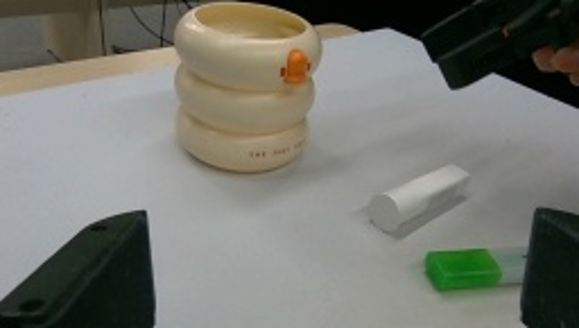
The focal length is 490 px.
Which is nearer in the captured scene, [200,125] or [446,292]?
[446,292]

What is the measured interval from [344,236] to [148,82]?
264 millimetres

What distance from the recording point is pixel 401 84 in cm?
55.3

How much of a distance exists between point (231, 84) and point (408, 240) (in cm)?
15.5

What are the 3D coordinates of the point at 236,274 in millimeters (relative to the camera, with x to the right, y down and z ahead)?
(-30, 64, 278)

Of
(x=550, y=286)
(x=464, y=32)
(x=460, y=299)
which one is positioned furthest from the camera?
(x=464, y=32)

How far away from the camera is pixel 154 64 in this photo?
0.564 metres

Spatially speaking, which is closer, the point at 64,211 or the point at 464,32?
the point at 64,211

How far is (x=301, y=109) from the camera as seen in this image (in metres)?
0.354

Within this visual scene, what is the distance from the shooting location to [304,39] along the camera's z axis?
334mm

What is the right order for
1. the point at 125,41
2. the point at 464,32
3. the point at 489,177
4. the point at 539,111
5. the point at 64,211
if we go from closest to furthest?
the point at 64,211, the point at 464,32, the point at 489,177, the point at 539,111, the point at 125,41

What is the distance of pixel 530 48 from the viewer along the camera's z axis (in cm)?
29.0

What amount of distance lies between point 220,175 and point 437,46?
7.15 inches

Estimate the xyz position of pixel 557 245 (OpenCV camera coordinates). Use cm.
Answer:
(4.9, 1.5, 8.8)

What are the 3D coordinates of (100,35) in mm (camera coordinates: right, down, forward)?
(-643, -437, 1723)

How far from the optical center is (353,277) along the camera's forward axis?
28.8 cm

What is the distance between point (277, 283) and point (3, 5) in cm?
160.7

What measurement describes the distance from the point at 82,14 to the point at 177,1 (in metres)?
0.330

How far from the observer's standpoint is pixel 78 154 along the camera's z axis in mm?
360

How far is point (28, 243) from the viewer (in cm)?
27.9

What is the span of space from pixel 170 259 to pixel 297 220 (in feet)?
0.288

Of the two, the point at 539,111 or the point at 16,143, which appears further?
the point at 539,111

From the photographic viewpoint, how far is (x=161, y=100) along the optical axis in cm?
44.8
